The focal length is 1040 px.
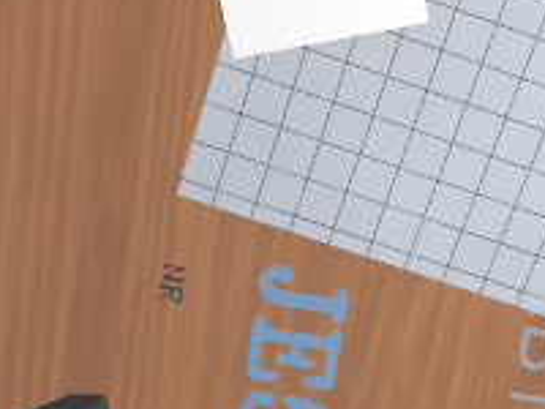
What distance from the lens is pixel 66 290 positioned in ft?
1.114

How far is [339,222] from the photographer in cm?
32.3

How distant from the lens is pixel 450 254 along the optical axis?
0.322m

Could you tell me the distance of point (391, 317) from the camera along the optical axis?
331mm
